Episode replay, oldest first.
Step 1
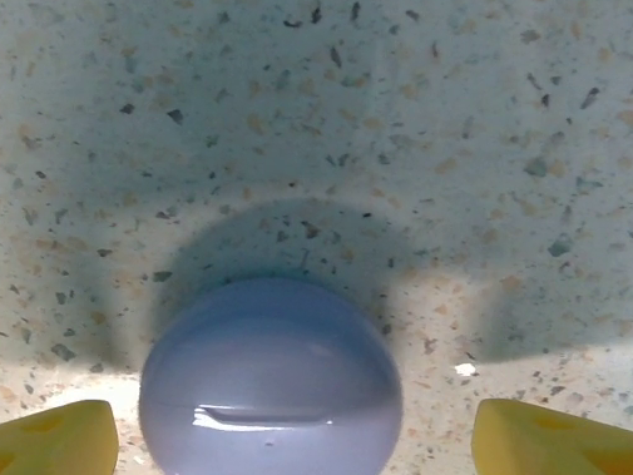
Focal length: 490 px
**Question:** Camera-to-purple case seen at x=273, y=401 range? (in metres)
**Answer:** 0.08 m

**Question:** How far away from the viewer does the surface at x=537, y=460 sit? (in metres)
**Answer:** 0.07 m

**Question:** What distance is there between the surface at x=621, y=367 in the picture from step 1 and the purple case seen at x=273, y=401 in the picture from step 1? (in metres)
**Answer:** 0.08 m

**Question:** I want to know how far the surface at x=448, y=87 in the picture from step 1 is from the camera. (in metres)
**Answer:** 0.09 m

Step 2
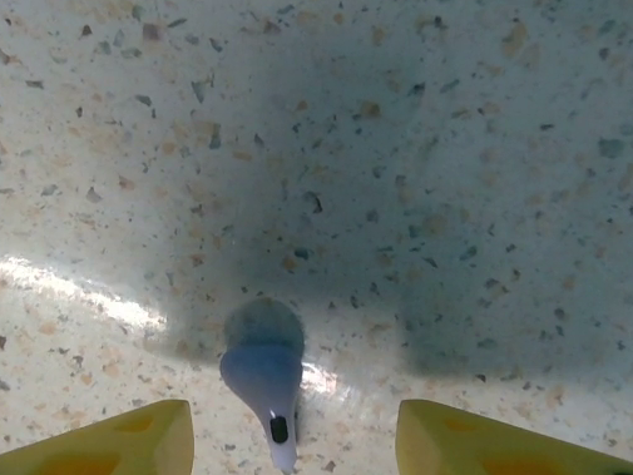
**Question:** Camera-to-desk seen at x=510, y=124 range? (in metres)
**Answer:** 0.09 m

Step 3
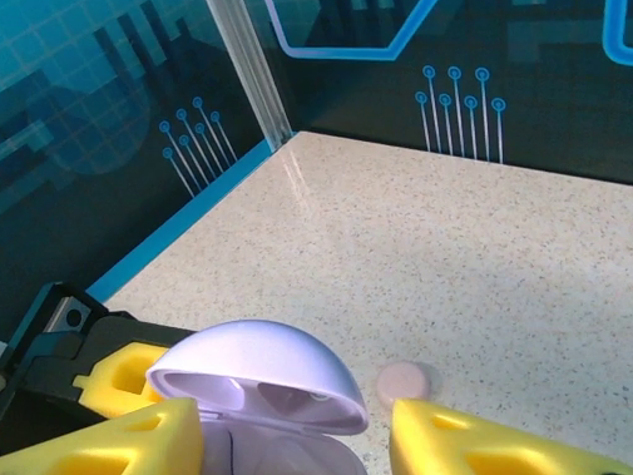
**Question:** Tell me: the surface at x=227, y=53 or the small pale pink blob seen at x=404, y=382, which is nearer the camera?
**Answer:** The small pale pink blob seen at x=404, y=382

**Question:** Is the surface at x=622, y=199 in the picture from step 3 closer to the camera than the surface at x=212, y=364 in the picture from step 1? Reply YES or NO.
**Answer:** NO

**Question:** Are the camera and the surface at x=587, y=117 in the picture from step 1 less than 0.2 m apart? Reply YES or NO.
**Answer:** YES

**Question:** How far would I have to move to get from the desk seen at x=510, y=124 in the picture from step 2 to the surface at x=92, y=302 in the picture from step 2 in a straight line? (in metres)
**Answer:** 0.09 m

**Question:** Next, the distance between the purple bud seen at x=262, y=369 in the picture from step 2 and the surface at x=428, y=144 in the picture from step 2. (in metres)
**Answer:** 0.05 m

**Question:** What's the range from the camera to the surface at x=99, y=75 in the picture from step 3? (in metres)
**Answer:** 0.69 m

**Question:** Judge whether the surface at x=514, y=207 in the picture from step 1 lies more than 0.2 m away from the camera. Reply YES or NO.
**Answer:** NO

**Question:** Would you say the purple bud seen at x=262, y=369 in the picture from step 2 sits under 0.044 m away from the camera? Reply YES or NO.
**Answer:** NO

